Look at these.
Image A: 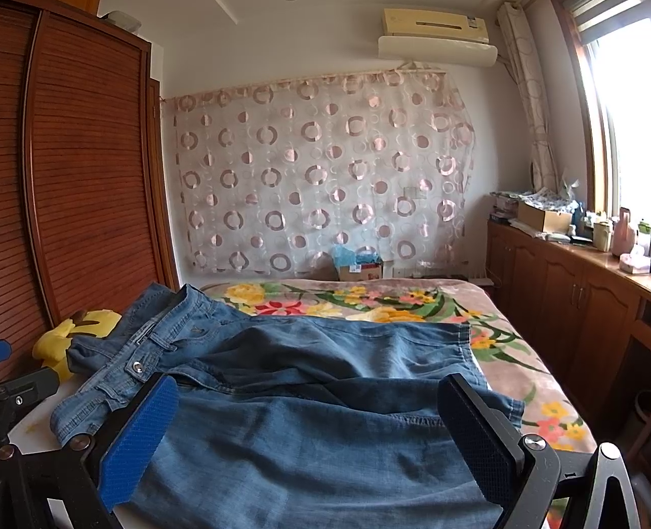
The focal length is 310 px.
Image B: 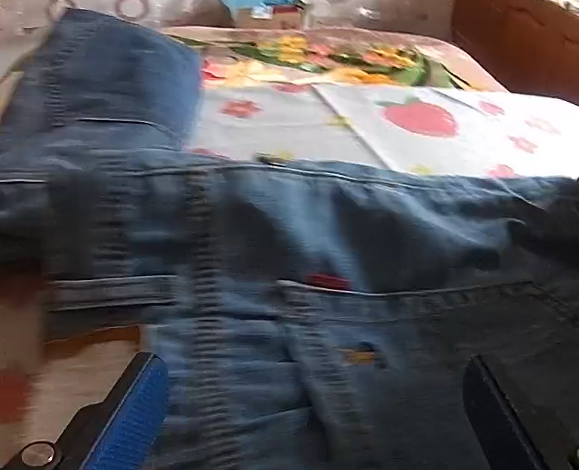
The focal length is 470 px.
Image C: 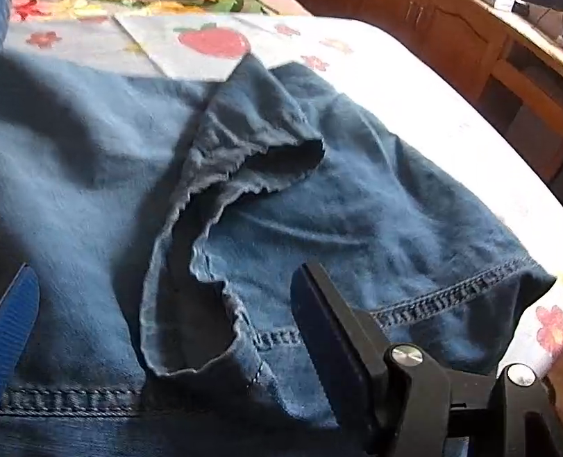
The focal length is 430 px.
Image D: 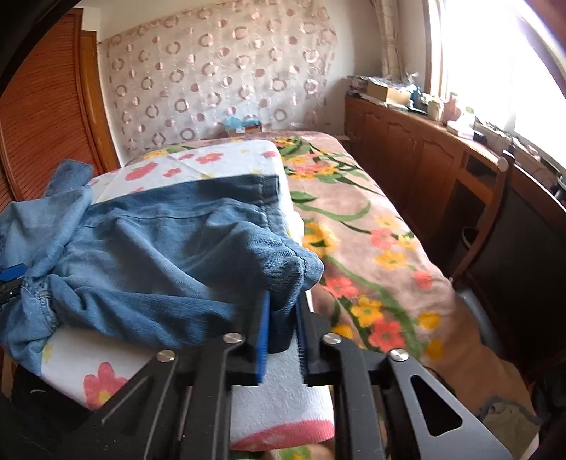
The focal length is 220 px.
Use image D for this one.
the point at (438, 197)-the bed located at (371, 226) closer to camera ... The bed located at (371, 226).
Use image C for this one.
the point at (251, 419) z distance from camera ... 0.5 feet.
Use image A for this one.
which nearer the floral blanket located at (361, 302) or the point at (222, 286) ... The floral blanket located at (361, 302).
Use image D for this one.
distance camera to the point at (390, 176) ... 4.5 feet.
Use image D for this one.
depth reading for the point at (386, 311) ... 1.2 feet.
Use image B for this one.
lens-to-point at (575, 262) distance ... 0.8 feet.
